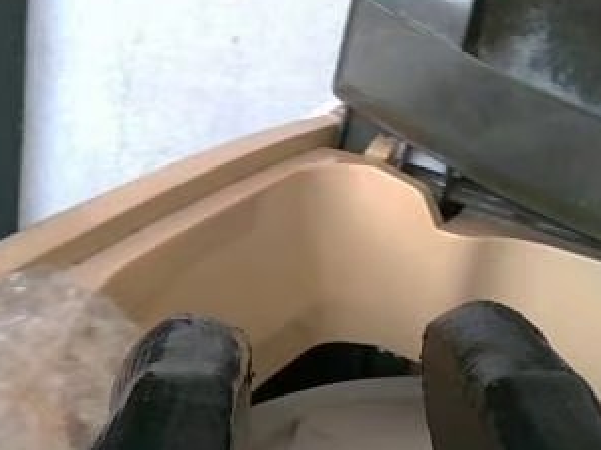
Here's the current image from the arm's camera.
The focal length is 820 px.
What's the spatial distance between the point at 537,39 and the point at 222,47?
A. 17 centimetres
B. 9 centimetres
C. 31 centimetres
C. 31 centimetres

Can you tell me which is farther away, the point at 537,39 or the point at 222,47?
A. the point at 222,47
B. the point at 537,39
A. the point at 222,47

Is the point at 184,51 in excess of 33 centimetres from the lens?
A. No
B. Yes
B. Yes

What distance is the point at 499,227 from the camera at?
A. 22 centimetres
B. 39 centimetres
B. 39 centimetres

How far is the point at 119,5 from me, looking through this camera?
A. 31 centimetres
B. 66 centimetres
B. 66 centimetres

What's the distance to the point at 184,114 from the camera position?
A. 124 centimetres
B. 36 centimetres
C. 66 centimetres
C. 66 centimetres

Say the depth of the point at 214,73.
A. 125 centimetres
B. 472 centimetres
C. 243 centimetres
D. 64 centimetres
D. 64 centimetres

